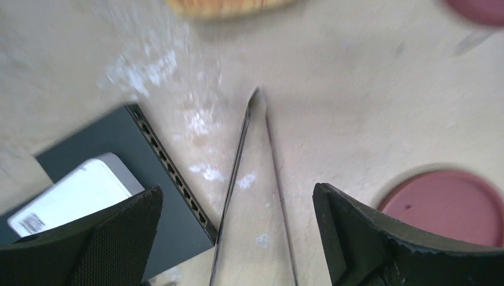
**How far are the pincers' tips from the lid near (x=445, y=202) in centimeters? Write numbers in words.**
twenty-four centimetres

